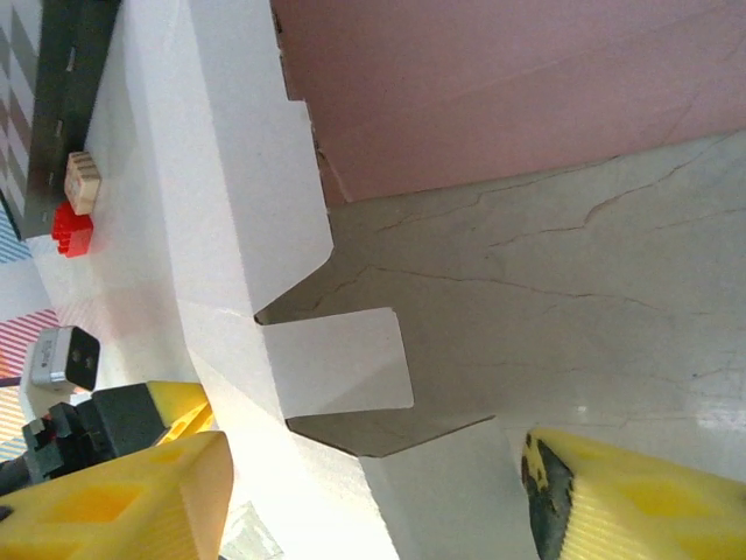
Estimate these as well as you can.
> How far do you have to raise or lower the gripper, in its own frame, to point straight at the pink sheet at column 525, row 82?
6.6 centimetres up
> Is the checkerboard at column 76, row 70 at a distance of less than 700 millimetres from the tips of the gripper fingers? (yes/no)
yes
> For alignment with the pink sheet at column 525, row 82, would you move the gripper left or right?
right
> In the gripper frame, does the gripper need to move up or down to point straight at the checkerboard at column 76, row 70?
up
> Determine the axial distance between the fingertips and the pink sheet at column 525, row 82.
approx. 7.4 centimetres
